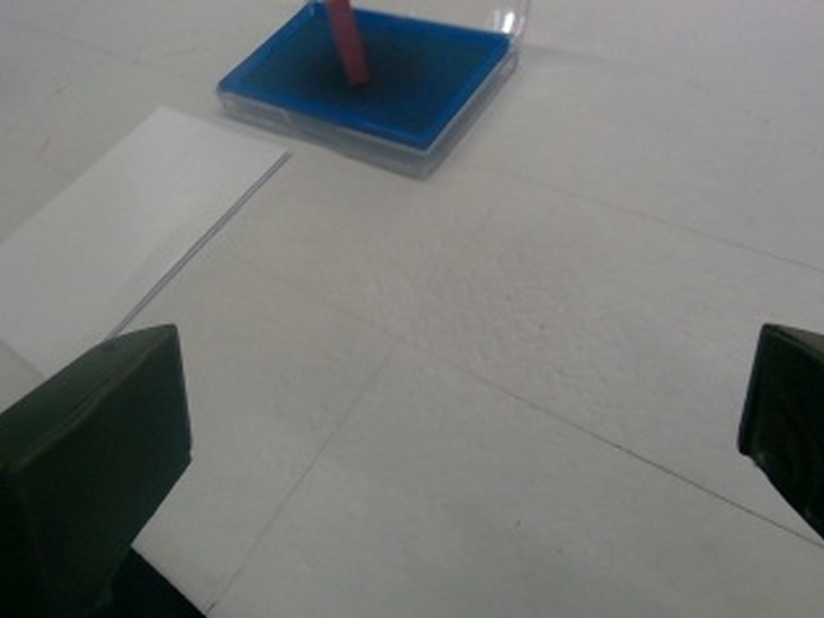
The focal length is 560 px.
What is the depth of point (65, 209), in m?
0.289
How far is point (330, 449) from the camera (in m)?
0.189
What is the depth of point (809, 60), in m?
0.253
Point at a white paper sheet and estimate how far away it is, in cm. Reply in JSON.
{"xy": [83, 263], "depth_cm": 26.4}
